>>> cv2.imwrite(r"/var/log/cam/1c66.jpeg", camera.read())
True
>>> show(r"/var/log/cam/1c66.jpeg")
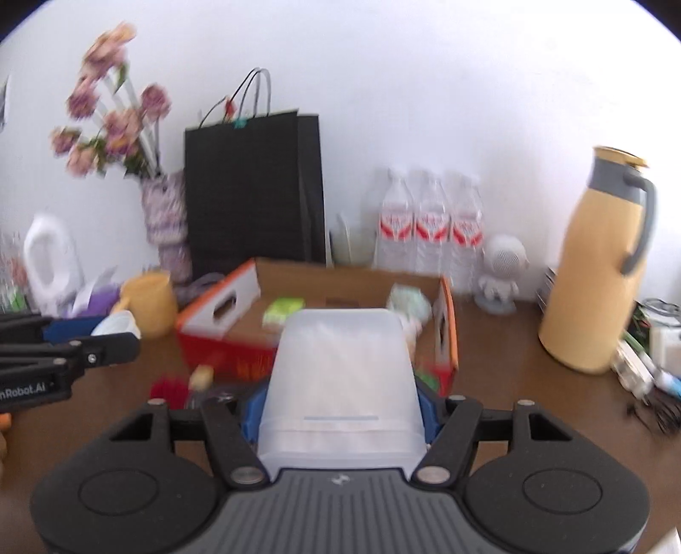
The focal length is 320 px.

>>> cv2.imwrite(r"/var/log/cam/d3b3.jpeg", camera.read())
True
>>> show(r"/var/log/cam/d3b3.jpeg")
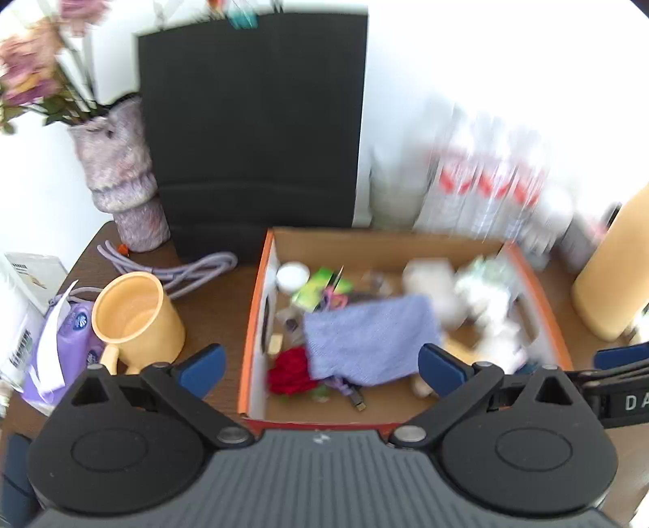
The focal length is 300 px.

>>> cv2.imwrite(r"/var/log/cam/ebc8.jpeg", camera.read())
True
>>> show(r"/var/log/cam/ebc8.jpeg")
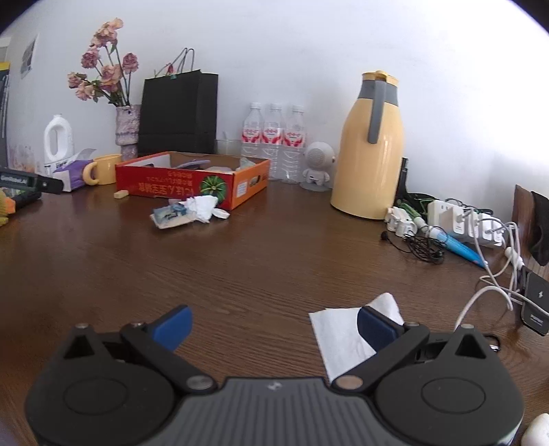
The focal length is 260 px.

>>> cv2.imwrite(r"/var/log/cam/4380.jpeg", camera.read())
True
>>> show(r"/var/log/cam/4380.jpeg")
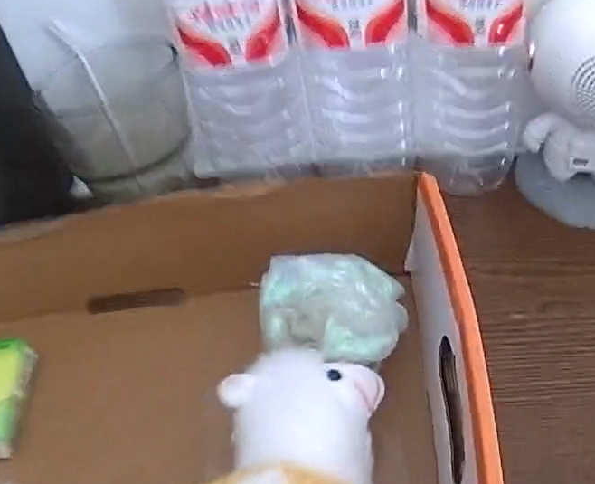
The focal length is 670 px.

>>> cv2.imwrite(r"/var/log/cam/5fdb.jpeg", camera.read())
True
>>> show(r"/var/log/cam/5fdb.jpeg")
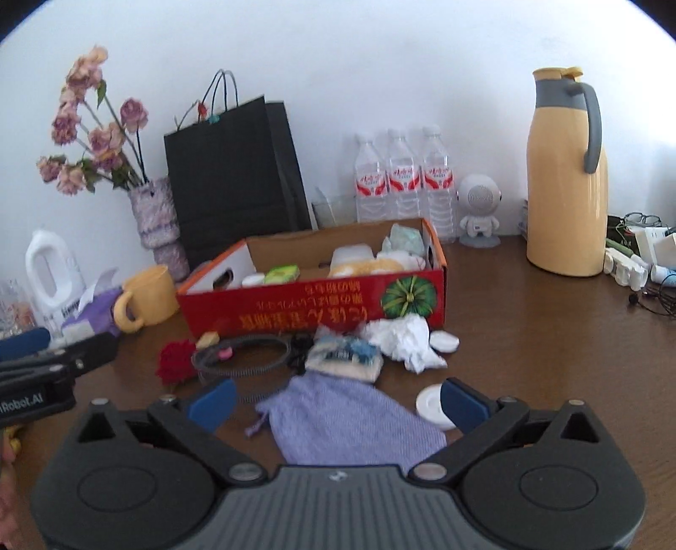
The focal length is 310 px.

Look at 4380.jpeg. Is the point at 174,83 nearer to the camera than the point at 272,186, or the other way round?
The point at 272,186

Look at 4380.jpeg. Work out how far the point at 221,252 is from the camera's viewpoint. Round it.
36 centimetres

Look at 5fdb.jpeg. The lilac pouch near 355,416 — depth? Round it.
24 centimetres

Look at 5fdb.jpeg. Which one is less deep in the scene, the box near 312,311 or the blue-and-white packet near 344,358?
The blue-and-white packet

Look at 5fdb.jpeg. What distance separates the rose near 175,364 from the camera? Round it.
31 centimetres

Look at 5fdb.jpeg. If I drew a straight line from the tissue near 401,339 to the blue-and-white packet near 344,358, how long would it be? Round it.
5 centimetres

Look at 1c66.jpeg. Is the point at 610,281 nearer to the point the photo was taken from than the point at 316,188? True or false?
True

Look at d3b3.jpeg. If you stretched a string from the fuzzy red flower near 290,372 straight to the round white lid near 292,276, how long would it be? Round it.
14 centimetres

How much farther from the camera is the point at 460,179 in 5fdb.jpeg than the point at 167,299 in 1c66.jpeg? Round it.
8 centimetres

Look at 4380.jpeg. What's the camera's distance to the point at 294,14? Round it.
34 centimetres

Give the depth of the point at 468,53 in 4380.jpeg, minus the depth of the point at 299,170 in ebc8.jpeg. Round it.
-36 centimetres

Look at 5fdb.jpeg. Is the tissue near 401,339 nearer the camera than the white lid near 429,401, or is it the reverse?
The white lid

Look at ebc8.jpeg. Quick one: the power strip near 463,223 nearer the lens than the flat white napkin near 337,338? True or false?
False

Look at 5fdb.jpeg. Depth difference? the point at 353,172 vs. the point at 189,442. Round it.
50 centimetres

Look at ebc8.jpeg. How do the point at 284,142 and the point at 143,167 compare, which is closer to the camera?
The point at 143,167

